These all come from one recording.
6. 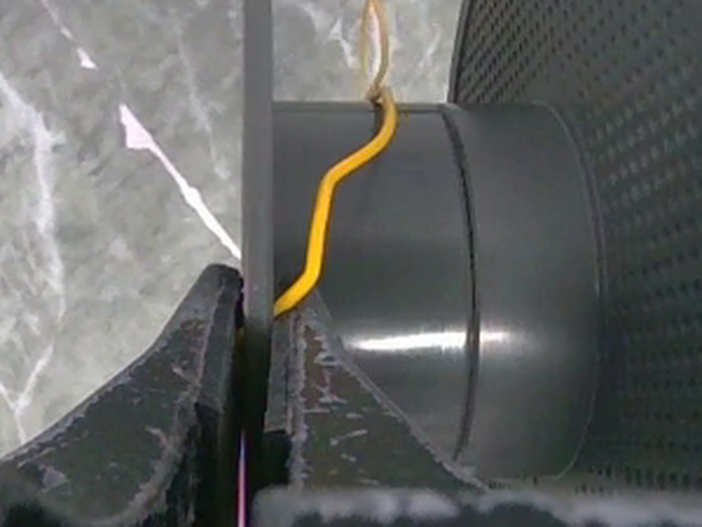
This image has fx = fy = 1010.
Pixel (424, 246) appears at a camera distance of 178 mm.
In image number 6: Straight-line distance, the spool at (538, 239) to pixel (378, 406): 92 mm.
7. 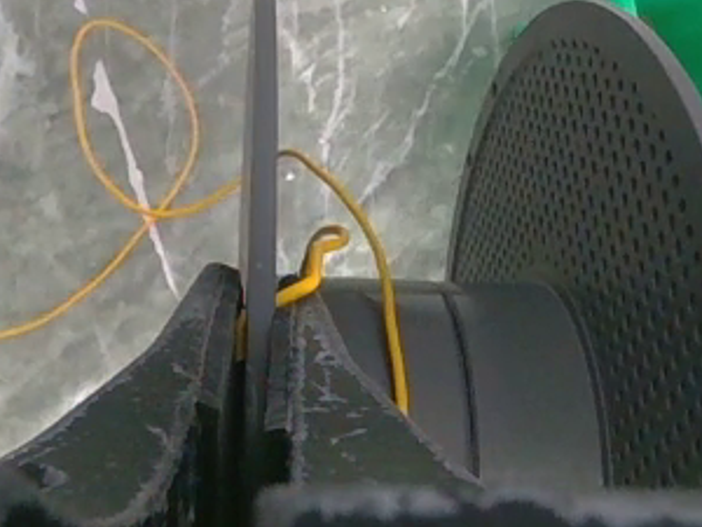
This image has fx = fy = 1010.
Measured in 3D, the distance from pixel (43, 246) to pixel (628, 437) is 273 mm.
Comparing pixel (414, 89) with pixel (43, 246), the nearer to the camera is pixel (43, 246).
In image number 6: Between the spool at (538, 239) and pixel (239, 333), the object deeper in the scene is the spool at (538, 239).
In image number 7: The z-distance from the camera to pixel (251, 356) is 111 mm.
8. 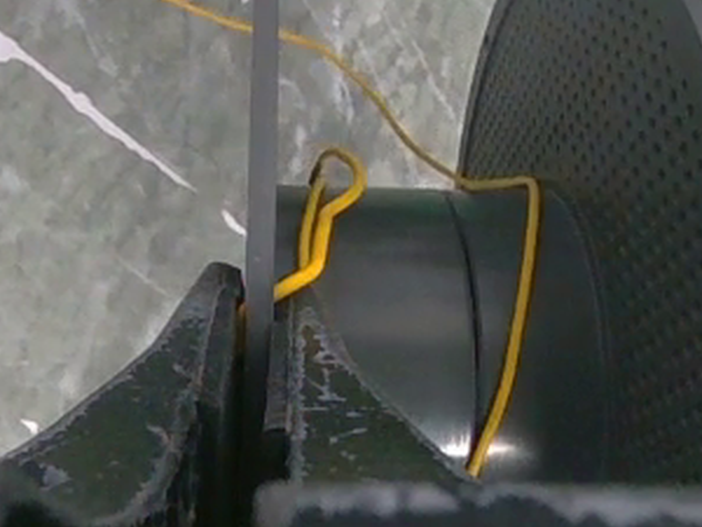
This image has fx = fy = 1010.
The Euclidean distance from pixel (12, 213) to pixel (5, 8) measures 74 mm.
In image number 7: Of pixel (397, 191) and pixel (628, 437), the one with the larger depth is pixel (397, 191).
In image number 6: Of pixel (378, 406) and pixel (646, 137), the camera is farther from pixel (646, 137).
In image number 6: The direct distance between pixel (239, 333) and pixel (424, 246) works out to 67 mm.
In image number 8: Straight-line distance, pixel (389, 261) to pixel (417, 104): 216 mm.
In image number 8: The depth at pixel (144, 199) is 366 mm.
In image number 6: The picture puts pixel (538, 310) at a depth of 180 mm.
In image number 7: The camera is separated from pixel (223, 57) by 427 mm.
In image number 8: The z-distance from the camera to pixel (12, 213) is 355 mm.
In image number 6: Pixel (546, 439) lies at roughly 189 mm from the camera.
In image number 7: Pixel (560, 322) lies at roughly 183 mm from the camera.
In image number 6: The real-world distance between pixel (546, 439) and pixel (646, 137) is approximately 60 mm.
